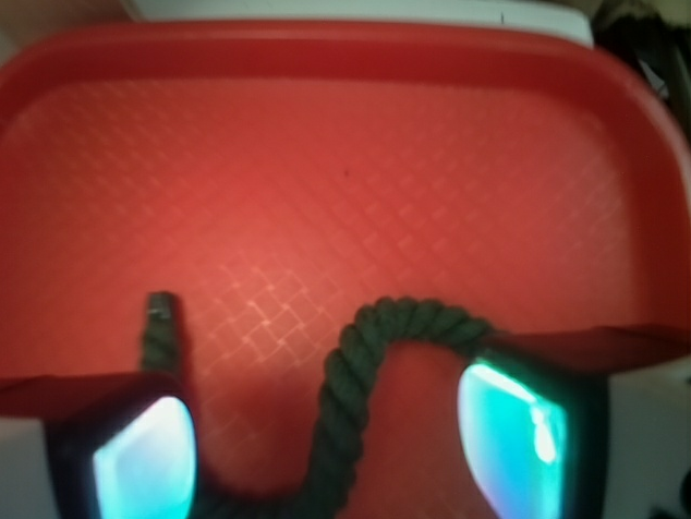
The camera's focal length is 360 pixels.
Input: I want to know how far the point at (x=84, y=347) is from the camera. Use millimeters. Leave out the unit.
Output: 118
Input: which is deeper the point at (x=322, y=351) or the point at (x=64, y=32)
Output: point at (x=64, y=32)
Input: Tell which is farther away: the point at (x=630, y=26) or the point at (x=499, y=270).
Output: point at (x=630, y=26)
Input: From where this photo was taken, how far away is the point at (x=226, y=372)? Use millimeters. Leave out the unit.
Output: 115
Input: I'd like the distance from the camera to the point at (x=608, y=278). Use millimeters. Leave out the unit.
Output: 124
